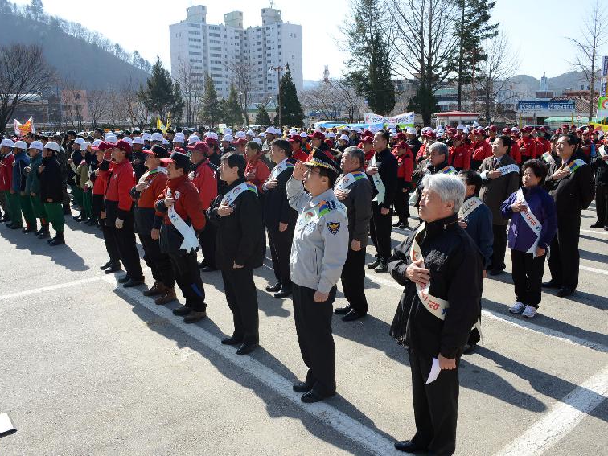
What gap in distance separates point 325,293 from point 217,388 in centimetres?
144

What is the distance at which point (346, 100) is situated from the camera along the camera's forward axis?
66.7 m

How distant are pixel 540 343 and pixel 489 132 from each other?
459 inches

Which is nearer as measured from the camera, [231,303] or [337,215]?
[337,215]

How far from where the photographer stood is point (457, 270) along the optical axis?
2.83 meters

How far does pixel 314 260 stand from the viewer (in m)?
3.93

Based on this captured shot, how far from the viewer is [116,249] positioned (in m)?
8.09

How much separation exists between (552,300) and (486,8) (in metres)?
35.1

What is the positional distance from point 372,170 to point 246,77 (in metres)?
61.9

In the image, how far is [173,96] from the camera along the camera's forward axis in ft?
202

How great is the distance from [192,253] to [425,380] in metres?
3.49

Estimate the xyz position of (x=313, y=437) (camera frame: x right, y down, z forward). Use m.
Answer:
(0.07, 1.56, 3.67)

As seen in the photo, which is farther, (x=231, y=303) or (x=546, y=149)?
(x=546, y=149)

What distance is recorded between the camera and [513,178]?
7.35 meters

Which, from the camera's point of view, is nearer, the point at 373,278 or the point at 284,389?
the point at 284,389

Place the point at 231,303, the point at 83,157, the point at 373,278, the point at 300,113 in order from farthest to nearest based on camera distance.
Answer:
the point at 300,113 → the point at 83,157 → the point at 373,278 → the point at 231,303

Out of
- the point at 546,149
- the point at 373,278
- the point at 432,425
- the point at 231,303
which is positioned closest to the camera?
the point at 432,425

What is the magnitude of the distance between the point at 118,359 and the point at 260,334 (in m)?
1.50

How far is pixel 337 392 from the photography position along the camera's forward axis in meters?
4.29

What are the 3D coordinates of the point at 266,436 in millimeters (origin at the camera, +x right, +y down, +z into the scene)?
(-281, 1566, 3711)

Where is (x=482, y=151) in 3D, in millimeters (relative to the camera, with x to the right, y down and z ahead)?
(4303, -1845, 11883)

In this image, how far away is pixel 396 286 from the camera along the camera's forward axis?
7045 mm

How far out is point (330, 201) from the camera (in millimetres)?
3997
